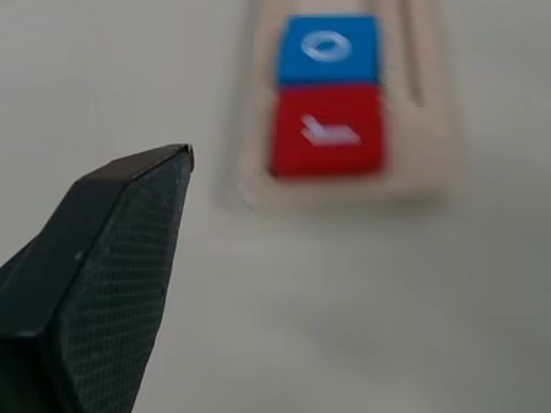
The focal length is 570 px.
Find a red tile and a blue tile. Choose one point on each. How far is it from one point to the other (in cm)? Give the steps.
Red tile: at (328, 123), depth ≈ 16.4 cm
Blue tile: at (325, 49), depth ≈ 18.3 cm
Gap in the image plane ≈ 2.4 cm
Depth gap = 18.3 − 16.4 = 1.9 cm
Straight-line distance = √(gap in the image plane² + depth gap²) = √(2.4² + 1.9²) = 3.1 cm
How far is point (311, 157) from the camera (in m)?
0.158
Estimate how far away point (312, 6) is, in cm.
21.4
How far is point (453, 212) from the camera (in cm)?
15.1
